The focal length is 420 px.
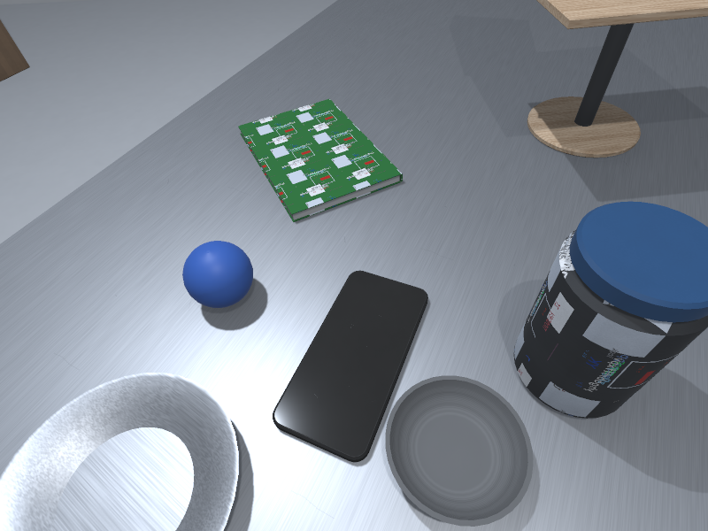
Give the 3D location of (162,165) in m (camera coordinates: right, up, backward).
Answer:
(-0.232, 0.121, -0.510)

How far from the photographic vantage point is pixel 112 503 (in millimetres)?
268

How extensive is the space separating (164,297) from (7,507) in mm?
175

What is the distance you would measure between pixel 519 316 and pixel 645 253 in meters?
0.14

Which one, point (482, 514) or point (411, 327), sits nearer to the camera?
point (482, 514)

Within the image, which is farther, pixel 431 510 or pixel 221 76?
pixel 221 76

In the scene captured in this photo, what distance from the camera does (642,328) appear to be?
0.673 ft

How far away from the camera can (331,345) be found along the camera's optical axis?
32.9 cm

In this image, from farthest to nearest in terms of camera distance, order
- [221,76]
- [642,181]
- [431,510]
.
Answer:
[221,76] → [642,181] → [431,510]

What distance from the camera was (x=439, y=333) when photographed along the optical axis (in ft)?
1.12

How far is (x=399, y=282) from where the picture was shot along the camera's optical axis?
14.39 inches

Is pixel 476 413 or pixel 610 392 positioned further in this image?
pixel 476 413

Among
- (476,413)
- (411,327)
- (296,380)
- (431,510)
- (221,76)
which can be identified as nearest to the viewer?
(431,510)

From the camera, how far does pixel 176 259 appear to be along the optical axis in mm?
408

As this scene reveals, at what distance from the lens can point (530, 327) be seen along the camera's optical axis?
281mm

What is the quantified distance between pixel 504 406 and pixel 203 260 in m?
0.24

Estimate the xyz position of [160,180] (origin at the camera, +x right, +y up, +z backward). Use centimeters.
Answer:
(-22.6, 10.0, -49.2)

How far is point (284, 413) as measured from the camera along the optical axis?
0.30 m

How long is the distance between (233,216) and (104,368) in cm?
18.7

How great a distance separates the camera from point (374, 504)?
0.865 feet

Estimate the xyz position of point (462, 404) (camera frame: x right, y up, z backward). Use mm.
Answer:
(76, -98, -294)

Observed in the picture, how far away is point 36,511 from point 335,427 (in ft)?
0.63
